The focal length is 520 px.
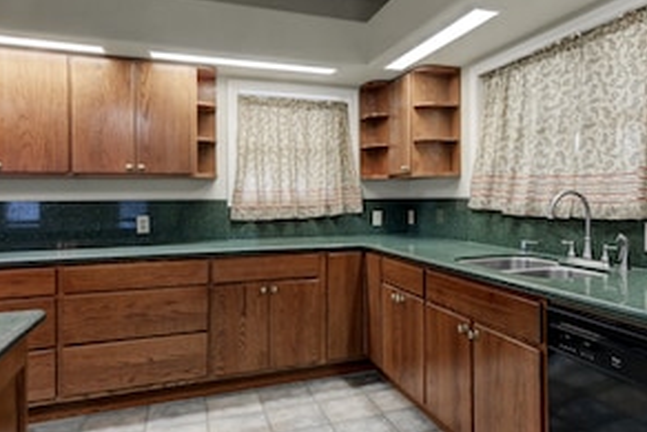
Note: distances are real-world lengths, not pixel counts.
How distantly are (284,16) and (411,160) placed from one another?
130 centimetres

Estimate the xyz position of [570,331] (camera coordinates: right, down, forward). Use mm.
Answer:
(863, 393, 1664)

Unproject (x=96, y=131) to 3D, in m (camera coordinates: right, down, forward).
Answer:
(-1.37, -0.55, 3.51)

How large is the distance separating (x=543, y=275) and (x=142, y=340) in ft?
7.72

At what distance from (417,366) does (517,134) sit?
4.94 feet

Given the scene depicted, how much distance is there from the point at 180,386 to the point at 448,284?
1.89 meters

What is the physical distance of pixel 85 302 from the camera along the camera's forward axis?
3.21 metres

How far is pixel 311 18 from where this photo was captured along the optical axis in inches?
137

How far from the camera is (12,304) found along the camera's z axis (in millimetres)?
3098

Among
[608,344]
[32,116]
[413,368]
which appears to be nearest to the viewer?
[608,344]

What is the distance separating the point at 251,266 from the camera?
3461 mm

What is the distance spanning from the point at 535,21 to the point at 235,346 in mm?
2650

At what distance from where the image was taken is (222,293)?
342 cm

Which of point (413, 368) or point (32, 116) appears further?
point (32, 116)

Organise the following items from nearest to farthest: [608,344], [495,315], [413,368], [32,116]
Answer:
[608,344] < [495,315] < [413,368] < [32,116]

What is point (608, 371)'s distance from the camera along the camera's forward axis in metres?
1.50

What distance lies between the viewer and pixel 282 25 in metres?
3.46

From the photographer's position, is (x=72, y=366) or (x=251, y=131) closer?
(x=72, y=366)

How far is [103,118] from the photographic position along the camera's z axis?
3525 millimetres

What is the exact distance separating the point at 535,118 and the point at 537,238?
0.71m

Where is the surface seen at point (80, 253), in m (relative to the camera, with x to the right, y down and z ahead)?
(-1.41, 0.22, 3.40)

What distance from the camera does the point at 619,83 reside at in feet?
7.33
